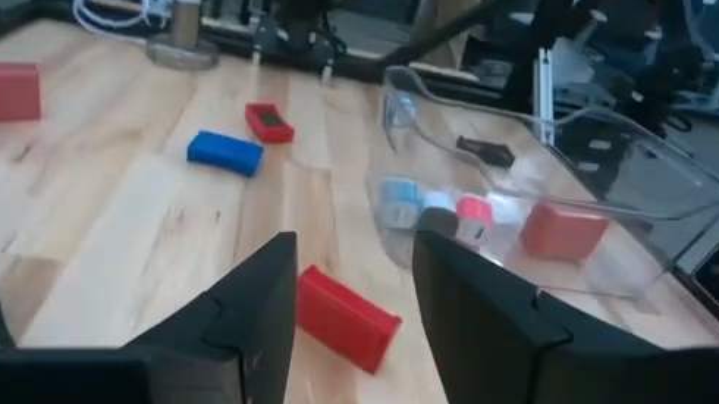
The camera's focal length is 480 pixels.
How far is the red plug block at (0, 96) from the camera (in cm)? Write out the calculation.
True span ≈ 5.0 cm
Opposite edges: (0, 63), (0, 121)
Span in pixels = 121 − 63 = 58 px
Distance from the camera = focal length × true span ÷ span in pixels = 480 × 5.0 ÷ 58 = 41.4 cm
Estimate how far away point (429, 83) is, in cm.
76.8
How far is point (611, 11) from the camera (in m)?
3.851
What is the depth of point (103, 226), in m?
0.327
